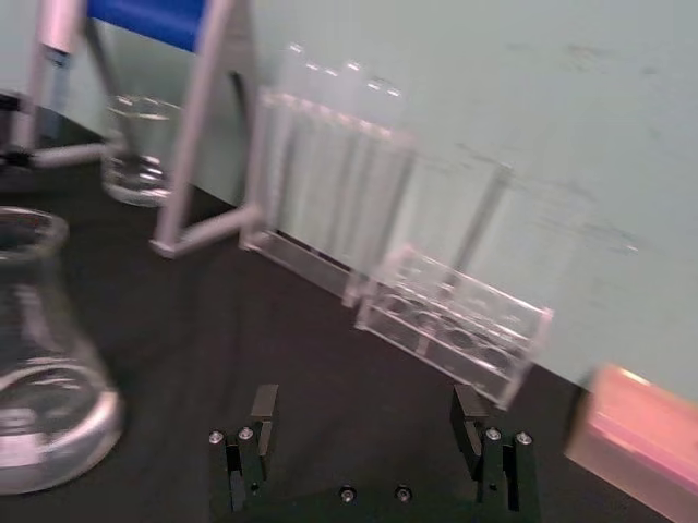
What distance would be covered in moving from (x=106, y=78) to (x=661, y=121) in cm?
66.0

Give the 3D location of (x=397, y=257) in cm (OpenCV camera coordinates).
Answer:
(5.8, -0.5, 48.6)

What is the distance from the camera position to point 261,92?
470mm

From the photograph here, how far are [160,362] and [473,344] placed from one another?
11.47 inches

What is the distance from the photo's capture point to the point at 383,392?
36.1cm

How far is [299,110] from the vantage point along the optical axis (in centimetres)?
42.3

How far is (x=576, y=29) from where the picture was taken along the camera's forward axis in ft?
1.093

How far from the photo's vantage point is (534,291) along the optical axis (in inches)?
16.49

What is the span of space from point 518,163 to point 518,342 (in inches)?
7.01

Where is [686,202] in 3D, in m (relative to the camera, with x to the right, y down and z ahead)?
(0.266, -0.047, 0.333)

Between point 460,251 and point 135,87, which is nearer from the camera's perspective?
point 460,251

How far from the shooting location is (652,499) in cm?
31.9

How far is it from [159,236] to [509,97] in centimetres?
37.1

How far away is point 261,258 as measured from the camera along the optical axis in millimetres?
496

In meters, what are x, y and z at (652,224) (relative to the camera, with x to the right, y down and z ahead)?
(0.252, -0.030, 0.349)

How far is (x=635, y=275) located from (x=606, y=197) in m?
0.073

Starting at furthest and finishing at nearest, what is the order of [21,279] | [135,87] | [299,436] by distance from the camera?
[135,87]
[299,436]
[21,279]

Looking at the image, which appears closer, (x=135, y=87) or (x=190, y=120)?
(x=190, y=120)

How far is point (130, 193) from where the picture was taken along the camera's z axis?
20.97 inches

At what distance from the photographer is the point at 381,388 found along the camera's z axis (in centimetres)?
36.4

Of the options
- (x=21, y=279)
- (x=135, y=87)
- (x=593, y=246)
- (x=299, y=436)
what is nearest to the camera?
(x=21, y=279)

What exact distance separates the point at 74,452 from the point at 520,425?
1.082 ft

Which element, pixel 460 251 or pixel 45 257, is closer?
pixel 45 257
